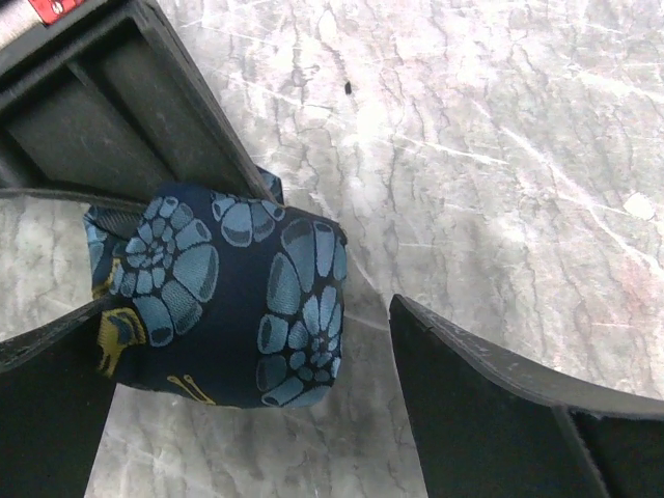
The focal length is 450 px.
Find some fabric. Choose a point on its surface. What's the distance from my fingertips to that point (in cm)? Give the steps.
Where the fingertips would meet: pixel (259, 304), depth ≈ 14.9 cm
Fabric: pixel (222, 277), depth ≈ 11.4 cm
Forward = object depth − fingertip depth = 11.4 − 14.9 = -3.5 cm
Right of the fingertips ≈ -0.8 cm
Down from the fingertips ≈ -1.1 cm
Total distance = √(forward² + right² + down²) = √((-3.5)² + (-0.8)² + (-1.1)²) = 3.8 cm
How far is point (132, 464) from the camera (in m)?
0.159
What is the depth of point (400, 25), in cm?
19.4
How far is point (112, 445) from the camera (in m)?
0.161
